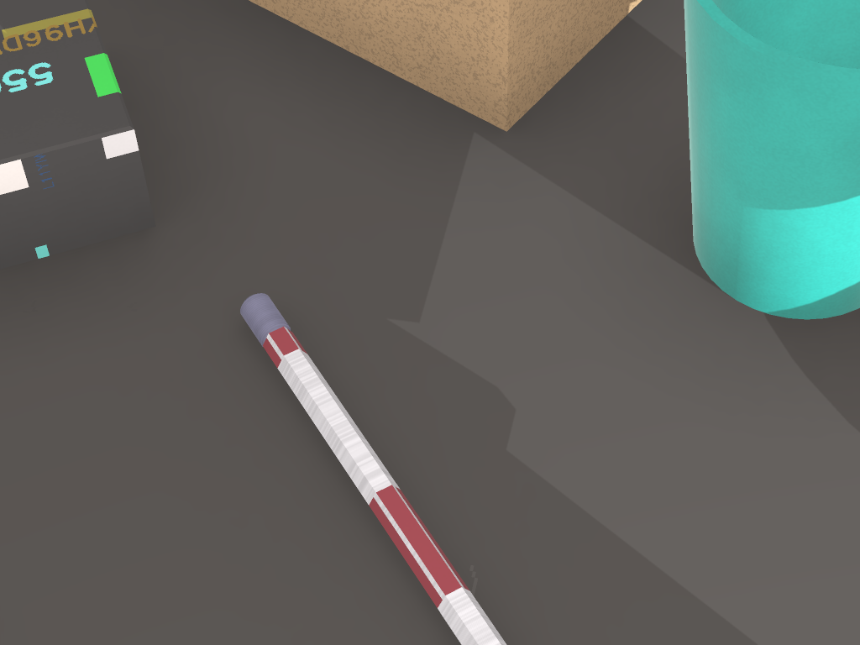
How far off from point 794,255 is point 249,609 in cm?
15.3

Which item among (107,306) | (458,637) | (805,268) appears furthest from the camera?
(107,306)

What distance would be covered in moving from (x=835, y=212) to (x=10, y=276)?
0.689 feet

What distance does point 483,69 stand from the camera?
0.454m

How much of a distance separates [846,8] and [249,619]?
0.681 feet

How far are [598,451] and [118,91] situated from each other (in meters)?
0.152

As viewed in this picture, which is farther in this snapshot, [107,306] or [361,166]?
[361,166]

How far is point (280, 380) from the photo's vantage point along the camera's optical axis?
0.413m

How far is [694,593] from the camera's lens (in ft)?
1.222

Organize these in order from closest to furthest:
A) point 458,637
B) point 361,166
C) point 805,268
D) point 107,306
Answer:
point 458,637
point 805,268
point 107,306
point 361,166

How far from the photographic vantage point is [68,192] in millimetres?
426

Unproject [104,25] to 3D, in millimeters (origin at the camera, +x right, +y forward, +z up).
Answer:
(-97, 499, 89)

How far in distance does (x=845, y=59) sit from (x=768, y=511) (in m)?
0.120

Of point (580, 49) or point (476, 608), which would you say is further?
point (580, 49)

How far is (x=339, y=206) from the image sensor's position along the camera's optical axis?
1.476 feet

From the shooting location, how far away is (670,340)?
1.372ft

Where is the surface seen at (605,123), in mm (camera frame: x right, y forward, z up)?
(49, 468, 56)

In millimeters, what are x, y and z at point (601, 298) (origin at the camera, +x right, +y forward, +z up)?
(44, 427, 6)

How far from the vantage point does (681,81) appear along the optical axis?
0.478 m

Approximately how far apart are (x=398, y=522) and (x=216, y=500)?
45 mm

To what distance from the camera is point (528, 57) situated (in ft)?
1.491

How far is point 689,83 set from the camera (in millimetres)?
390
